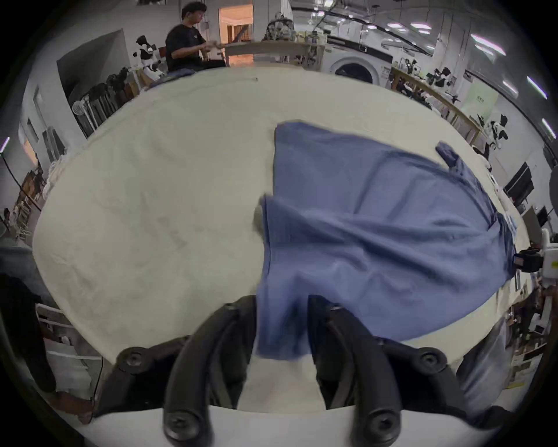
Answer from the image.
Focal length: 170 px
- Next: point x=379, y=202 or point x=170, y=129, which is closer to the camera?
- point x=379, y=202
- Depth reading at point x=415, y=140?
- about 12.2 inches
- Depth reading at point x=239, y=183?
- about 7.9 inches
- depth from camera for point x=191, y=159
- about 8.4 inches
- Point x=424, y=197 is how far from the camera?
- about 8.5 inches
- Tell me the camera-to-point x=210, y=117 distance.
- about 10.9 inches
